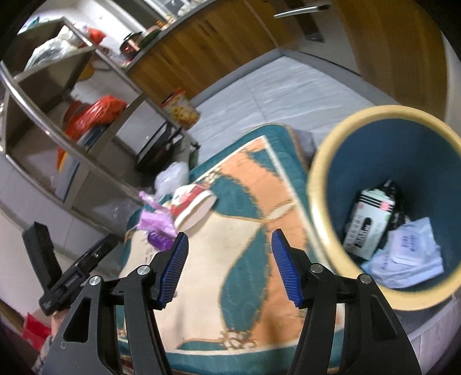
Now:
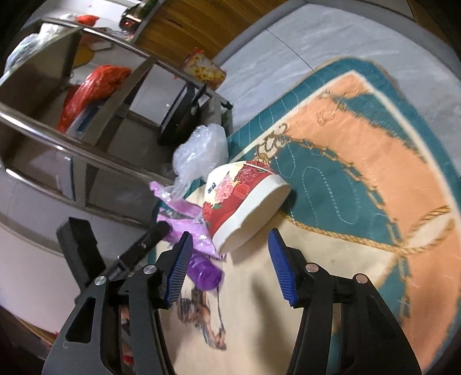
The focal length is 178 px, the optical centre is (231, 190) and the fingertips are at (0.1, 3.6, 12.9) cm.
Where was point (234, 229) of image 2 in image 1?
[185, 216]
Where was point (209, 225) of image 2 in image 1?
[173, 216]
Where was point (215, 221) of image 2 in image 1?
[176, 213]
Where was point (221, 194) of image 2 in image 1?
[181, 200]
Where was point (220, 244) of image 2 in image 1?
[177, 225]
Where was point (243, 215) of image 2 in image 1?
[191, 209]
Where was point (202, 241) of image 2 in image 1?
[168, 226]
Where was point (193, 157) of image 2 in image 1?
[169, 179]
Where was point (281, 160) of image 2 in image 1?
[215, 184]
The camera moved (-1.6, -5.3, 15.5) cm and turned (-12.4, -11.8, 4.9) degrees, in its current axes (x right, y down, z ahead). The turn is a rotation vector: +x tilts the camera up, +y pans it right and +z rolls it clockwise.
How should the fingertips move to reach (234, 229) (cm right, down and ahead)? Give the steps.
Match in image 1: (185, 216)
Lens distortion: small
With the camera's turn undone = (185, 216) rotated by (12.4, 11.8, -4.9) degrees = (224, 179)
Disparity in y = 179 - 229 = -50 px
Pixels from centre = 179 - 190 = -11 px
Depth = (focal length * move down - pixels from centre * move ahead) / disparity = (178 * (-5.3) - (-11) * 15.5) / (-50) = (-943.4 - (-170.5)) / (-50) = -772.9 / (-50) = 15.5 cm
Right of the camera = (x - centre x) * depth / focal length = (234 - 231) * 15.5 / 178 = 0.3 cm
Down from the camera = (y - centre y) * depth / focal length = (229 - 190) * 15.5 / 178 = 3.4 cm
Offset = (right, down, depth) - fingertips = (0.3, 3.4, 15.5) - (0.1, 3.6, 12.9) = (0.2, -0.2, 2.6) cm
Between the fingers? no
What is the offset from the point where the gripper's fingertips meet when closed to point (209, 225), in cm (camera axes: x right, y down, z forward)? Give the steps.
Match in image 1: (173, 216)
Lens distortion: small
With the camera's turn undone = (173, 216) rotated by (12.4, 11.8, -4.9) degrees = (213, 180)
Disparity in y = 180 - 225 = -45 px
Pixels from centre = 180 - 190 = -10 px
Depth = (focal length * move down - pixels from centre * move ahead) / disparity = (178 * (-5.3) - (-10) * 15.5) / (-45) = (-943.4 - (-155)) / (-45) = -788.4 / (-45) = 17.5 cm
Right of the camera = (x - centre x) * depth / focal length = (209 - 231) * 17.5 / 178 = -2.2 cm
Down from the camera = (y - centre y) * depth / focal length = (225 - 190) * 17.5 / 178 = 3.4 cm
Offset = (right, down, depth) - fingertips = (-2.2, 3.4, 17.5) - (0.1, 3.6, 12.9) = (-2.3, -0.2, 4.6) cm
Between the fingers? no
